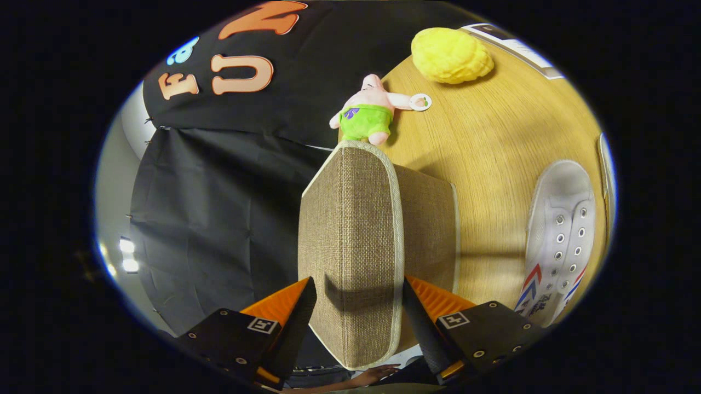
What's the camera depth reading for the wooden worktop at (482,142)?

~7.9 in

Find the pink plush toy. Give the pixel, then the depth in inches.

(370,113), 13.5 in

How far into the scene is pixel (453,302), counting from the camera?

~3.3 in

